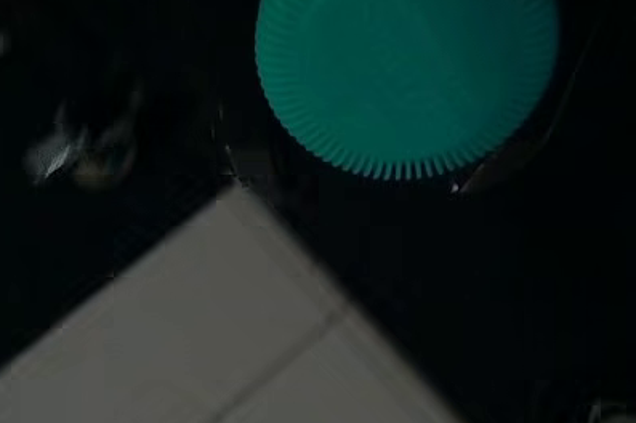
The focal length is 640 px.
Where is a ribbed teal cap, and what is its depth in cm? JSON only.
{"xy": [409, 36], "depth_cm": 6.6}
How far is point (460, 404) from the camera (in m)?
0.611
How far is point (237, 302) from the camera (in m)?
0.678
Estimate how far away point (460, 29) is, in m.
0.065
